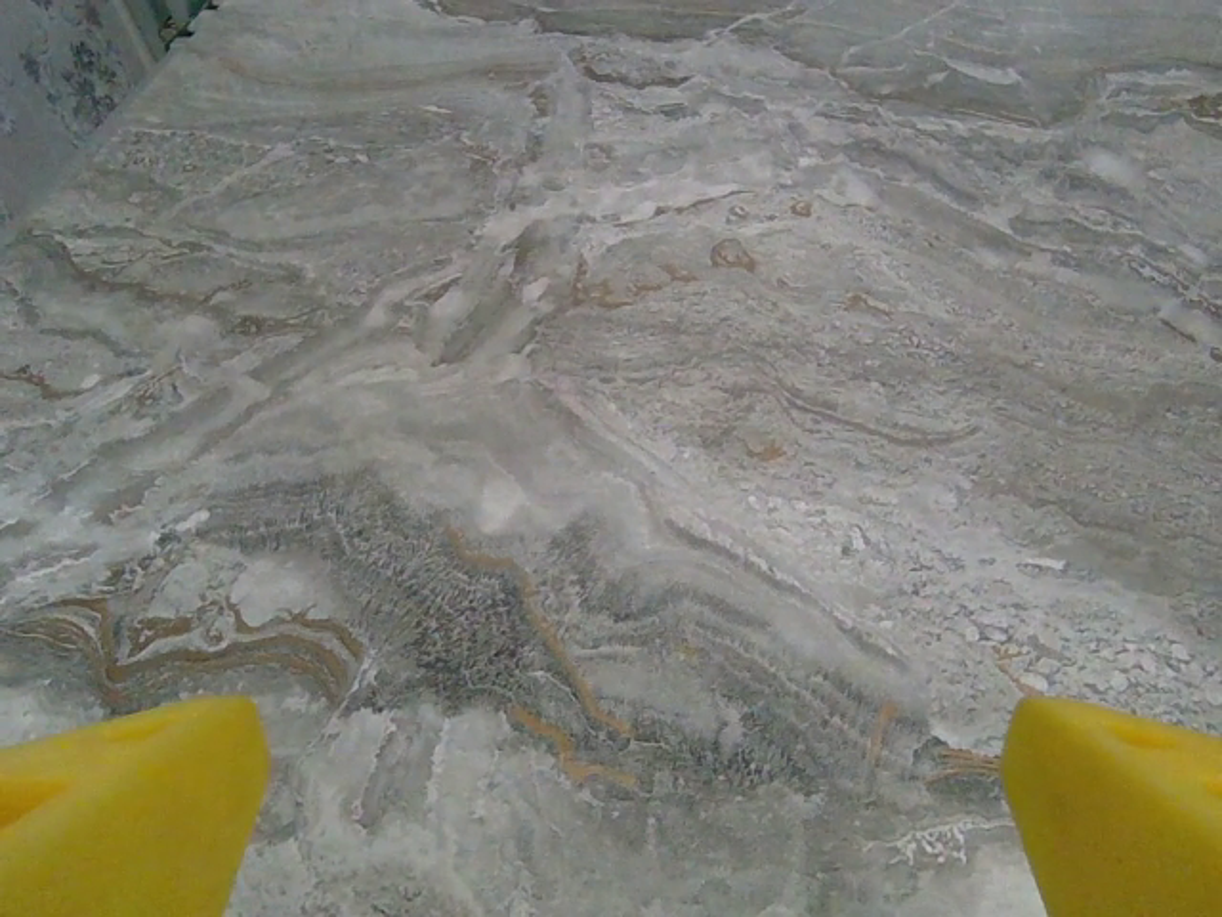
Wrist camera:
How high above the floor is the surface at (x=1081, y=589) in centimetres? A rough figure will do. 0 centimetres.
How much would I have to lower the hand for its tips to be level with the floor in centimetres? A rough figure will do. 5 centimetres.
